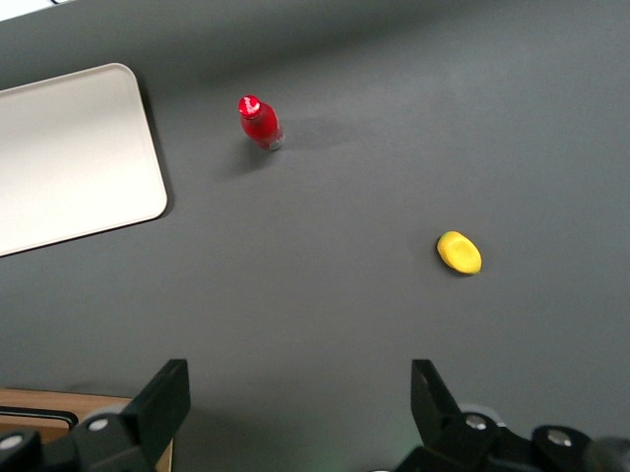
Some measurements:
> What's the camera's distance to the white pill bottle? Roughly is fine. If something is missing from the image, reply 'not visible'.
not visible
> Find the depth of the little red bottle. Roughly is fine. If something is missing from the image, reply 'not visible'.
~51 centimetres
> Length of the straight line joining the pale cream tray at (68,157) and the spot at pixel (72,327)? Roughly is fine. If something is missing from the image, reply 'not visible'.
~30 centimetres
